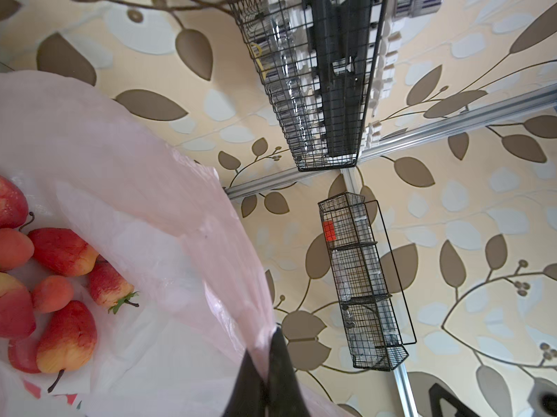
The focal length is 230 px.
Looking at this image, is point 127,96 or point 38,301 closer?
point 38,301

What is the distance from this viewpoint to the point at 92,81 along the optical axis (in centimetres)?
34.1

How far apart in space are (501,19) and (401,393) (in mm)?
728

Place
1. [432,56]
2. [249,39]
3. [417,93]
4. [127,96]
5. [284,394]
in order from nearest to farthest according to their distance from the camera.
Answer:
[284,394] < [249,39] < [127,96] < [432,56] < [417,93]

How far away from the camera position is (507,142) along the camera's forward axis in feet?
2.06

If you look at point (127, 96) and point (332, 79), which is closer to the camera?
point (332, 79)

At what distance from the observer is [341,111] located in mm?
247

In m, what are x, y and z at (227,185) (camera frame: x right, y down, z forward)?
(-0.179, -0.074, 0.796)

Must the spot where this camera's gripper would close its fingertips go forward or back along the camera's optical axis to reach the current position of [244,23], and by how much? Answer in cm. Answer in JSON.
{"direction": "forward", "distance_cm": 6.9}

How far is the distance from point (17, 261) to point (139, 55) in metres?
0.28

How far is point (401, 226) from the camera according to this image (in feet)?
2.19

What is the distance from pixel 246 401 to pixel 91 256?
1.066 feet

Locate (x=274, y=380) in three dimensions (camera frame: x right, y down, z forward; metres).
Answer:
(-0.001, 0.046, 0.066)

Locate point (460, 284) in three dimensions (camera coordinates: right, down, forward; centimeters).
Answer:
(45.5, 17.9, 60.3)

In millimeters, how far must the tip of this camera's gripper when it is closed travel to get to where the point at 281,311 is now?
678

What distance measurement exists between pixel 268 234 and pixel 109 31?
60.8 cm

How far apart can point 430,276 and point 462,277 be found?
68 mm

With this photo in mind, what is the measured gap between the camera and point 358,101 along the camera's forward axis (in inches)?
9.19

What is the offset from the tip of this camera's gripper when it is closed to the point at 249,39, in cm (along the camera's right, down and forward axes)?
(-1.7, -16.8, 7.7)

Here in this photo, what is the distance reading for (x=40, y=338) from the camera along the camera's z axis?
244mm

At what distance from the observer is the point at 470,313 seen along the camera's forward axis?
58.6 centimetres

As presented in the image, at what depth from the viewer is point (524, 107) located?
61.3 cm

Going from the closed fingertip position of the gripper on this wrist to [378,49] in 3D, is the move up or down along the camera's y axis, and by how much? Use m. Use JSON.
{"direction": "up", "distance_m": 0.171}

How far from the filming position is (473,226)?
616 millimetres

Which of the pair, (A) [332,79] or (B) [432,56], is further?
(B) [432,56]

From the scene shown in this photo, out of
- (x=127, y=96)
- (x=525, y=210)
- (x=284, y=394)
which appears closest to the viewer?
(x=284, y=394)

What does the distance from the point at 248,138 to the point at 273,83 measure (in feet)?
1.20
